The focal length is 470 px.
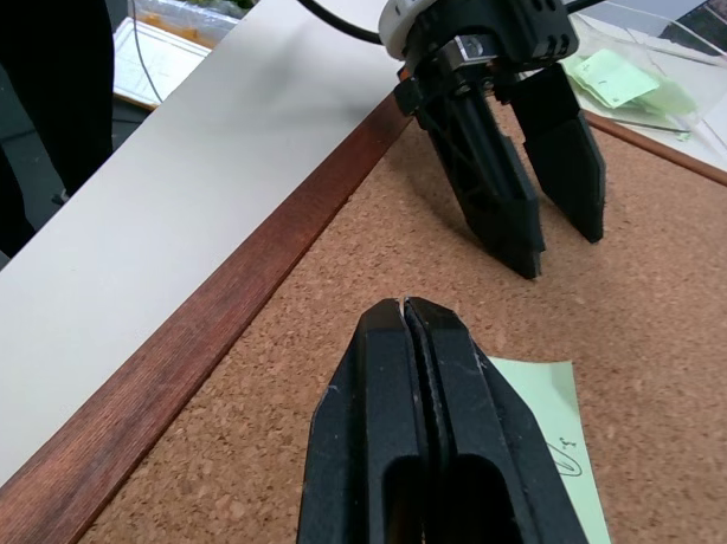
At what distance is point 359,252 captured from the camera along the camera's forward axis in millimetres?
157

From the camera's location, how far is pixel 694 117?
1.306ft

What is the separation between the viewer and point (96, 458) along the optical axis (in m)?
0.094

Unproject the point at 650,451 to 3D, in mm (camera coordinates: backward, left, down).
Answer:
(-134, -83, 52)

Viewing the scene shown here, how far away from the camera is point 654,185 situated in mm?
259

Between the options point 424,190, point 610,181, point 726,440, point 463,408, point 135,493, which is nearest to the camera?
point 463,408

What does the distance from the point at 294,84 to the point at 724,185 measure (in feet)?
0.878

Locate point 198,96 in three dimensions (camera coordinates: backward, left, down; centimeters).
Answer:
(-21.6, 7.7, -8.3)

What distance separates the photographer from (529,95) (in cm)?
20.2

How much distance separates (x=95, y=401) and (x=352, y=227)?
0.312 ft

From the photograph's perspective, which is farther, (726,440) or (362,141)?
(362,141)

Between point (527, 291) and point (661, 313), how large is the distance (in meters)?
0.059

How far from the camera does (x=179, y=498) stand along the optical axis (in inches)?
3.70

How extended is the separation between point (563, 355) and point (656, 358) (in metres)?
0.039

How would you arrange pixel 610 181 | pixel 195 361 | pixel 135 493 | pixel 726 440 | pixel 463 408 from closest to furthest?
pixel 463 408
pixel 135 493
pixel 195 361
pixel 726 440
pixel 610 181

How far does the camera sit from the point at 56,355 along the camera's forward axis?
0.379 ft

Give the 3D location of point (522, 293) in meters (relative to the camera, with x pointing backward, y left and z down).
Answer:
(-0.165, -0.056, 0.008)

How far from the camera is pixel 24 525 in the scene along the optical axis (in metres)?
0.083

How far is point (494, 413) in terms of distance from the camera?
0.064 meters

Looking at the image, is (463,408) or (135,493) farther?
(135,493)

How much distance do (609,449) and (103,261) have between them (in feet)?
0.516

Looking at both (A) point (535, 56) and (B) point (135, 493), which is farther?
(A) point (535, 56)
